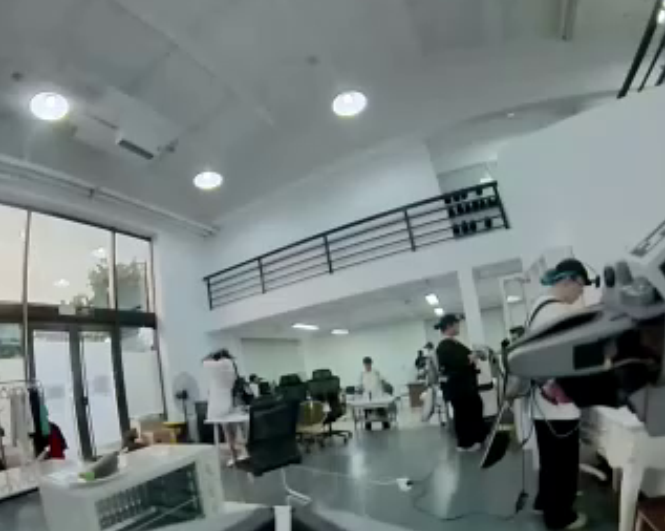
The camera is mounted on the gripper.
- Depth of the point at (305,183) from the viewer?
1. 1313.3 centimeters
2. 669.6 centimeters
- 2
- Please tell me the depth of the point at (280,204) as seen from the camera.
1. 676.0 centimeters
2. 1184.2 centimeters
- 1
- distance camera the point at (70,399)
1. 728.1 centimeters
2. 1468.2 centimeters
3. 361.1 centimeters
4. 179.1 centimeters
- 3
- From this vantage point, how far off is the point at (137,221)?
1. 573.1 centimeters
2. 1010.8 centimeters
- 1
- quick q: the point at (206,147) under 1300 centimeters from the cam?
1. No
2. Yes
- 2
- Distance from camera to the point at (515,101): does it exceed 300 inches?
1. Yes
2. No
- 2
